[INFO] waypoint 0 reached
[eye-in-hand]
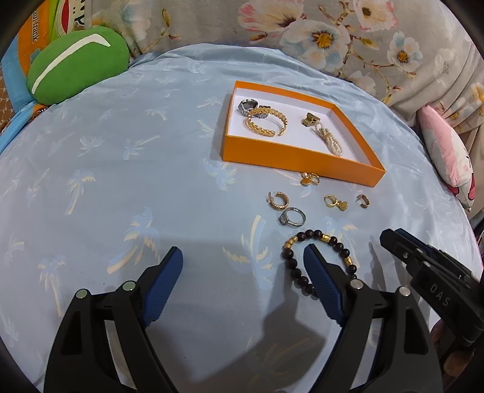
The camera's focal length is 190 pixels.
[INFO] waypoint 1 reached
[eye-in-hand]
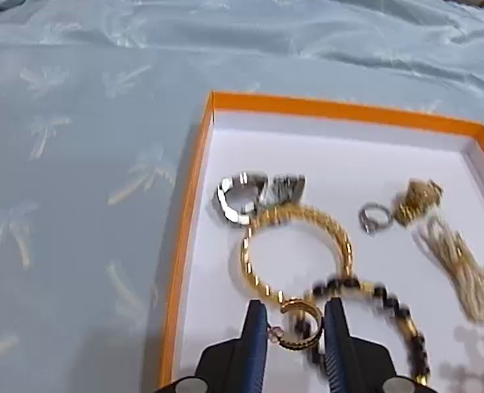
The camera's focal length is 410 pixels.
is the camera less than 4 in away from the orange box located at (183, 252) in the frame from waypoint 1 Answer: nope
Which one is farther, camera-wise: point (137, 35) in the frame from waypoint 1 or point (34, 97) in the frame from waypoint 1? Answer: point (137, 35) in the frame from waypoint 1
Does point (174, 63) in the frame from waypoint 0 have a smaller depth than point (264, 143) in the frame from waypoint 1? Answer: nope
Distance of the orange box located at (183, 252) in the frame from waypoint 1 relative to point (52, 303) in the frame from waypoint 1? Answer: 2.9 in
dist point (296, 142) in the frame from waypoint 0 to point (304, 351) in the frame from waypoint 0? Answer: 9.3 in
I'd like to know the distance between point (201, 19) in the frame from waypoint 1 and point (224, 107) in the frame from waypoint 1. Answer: 6.5 in
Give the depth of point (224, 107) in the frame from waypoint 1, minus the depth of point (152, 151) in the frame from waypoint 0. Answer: 3.6 in
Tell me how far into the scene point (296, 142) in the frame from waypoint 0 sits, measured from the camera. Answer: 9.5 in
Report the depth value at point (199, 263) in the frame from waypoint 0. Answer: 4.7 in
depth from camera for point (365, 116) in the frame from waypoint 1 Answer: 10.8 in
